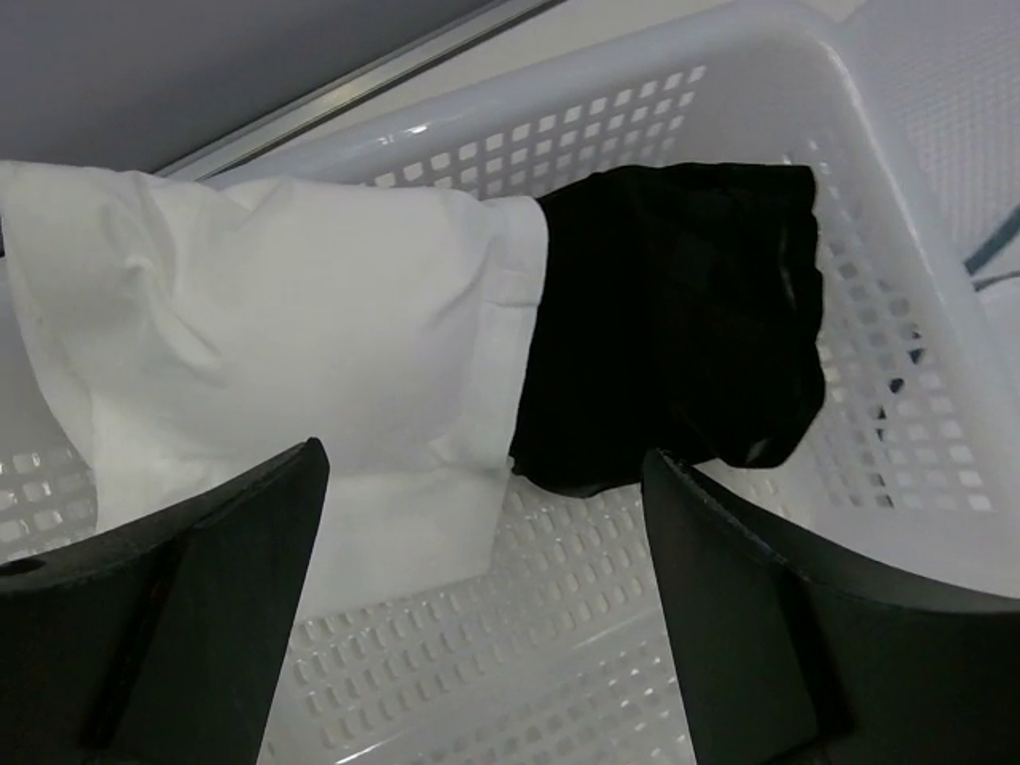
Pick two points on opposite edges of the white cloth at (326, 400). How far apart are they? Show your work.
Real size ~ 17.2 cm
Opposite edges: (38, 381), (515, 413)
Size in the image = sqrt((515 - 38)**2 + (413 - 381)**2) = 478 px
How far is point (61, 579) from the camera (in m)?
0.068
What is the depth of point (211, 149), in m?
0.318
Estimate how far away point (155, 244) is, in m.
0.191
